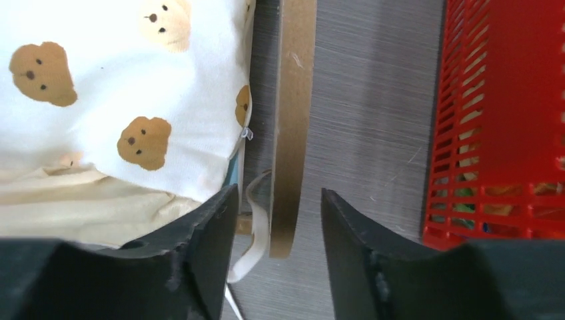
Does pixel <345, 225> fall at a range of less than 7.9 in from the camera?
yes

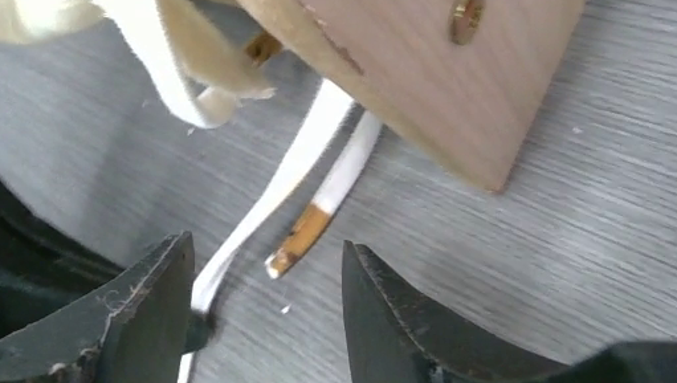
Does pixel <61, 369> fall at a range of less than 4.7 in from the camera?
yes

